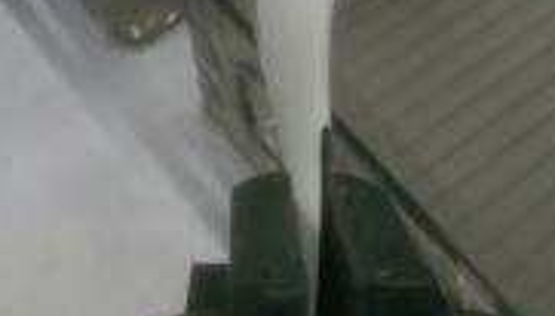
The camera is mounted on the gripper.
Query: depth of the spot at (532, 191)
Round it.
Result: Around 0.22 m
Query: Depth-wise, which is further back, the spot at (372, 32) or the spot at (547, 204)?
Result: The spot at (372, 32)
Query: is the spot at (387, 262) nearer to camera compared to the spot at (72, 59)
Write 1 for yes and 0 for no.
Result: 1
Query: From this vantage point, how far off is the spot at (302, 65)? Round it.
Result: Around 0.09 m
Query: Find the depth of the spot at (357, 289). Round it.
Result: Around 0.07 m
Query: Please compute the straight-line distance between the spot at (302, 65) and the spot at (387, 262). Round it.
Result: Around 0.03 m
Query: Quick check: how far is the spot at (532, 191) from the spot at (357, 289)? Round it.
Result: Around 0.16 m
